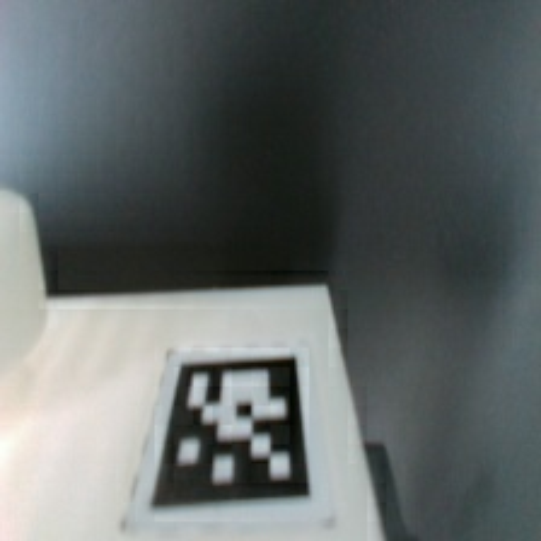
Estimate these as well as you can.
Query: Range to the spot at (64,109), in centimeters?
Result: 9 cm
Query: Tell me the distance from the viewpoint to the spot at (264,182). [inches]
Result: 4 in
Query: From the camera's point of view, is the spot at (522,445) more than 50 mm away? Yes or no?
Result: yes
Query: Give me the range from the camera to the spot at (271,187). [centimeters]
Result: 9 cm
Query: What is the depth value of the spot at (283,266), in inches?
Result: 4 in
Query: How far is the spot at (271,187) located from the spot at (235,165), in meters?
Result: 0.01 m
